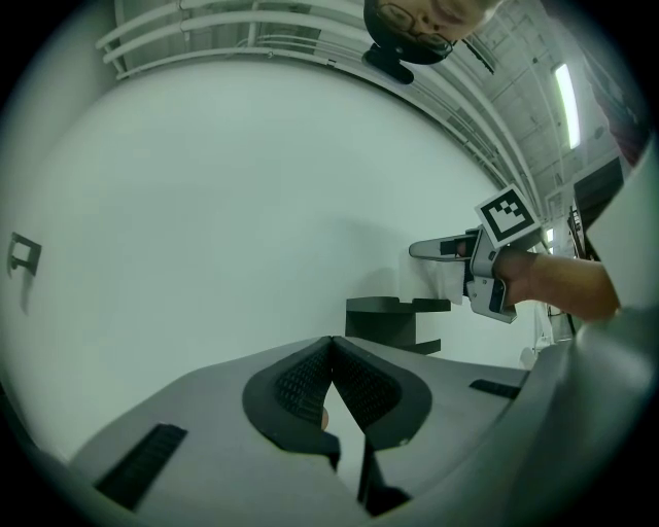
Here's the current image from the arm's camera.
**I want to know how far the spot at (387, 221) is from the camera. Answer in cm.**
Close to 37.8 cm.

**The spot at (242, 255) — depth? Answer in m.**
Close to 0.249 m.

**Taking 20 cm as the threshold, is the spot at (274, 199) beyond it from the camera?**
Yes

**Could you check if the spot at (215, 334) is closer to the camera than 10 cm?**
No

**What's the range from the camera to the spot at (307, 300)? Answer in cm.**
Maybe 26.3 cm.

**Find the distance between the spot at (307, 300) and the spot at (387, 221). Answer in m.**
Looks like 0.276 m.

